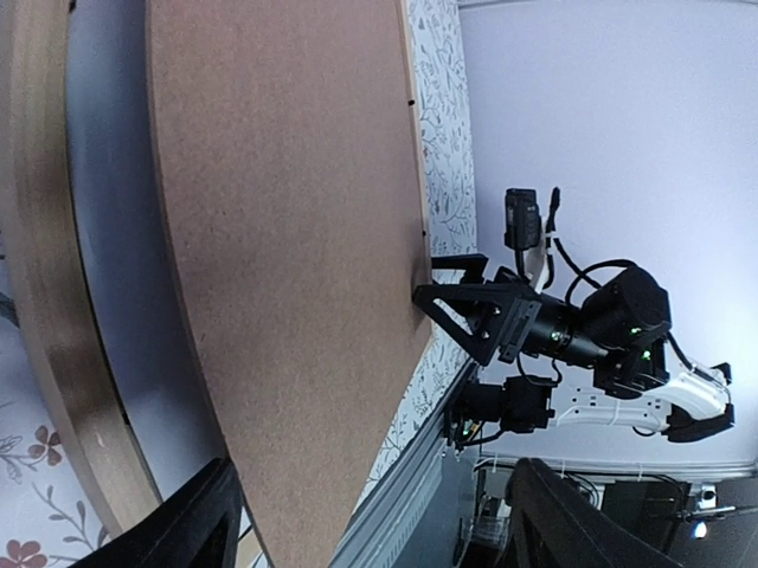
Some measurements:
the brown backing board near (x=286, y=142) forward separation from fingertips along the tool axis ... 108 mm
L/R of the brown backing board near (x=286, y=142) w.r.t. gripper ... Left
gripper-frame vertical shift to the brown backing board near (x=286, y=142) ... 70 mm up
